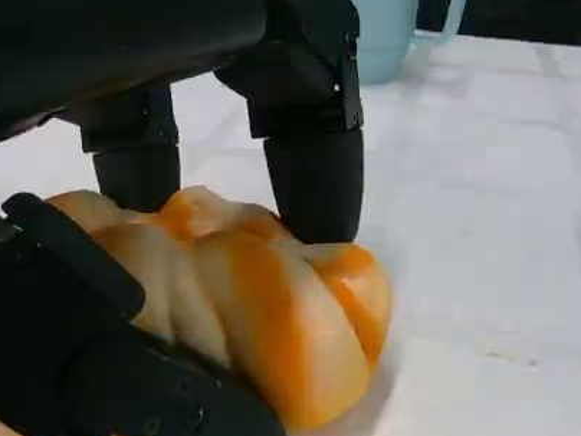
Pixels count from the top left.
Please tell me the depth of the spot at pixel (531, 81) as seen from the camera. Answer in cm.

37.7 cm

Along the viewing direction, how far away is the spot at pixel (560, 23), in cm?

62.0 cm

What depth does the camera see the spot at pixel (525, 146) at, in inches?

11.5 in

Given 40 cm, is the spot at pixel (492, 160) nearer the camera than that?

yep

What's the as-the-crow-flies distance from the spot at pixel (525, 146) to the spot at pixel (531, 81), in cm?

10.9 cm

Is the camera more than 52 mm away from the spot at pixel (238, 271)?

yep

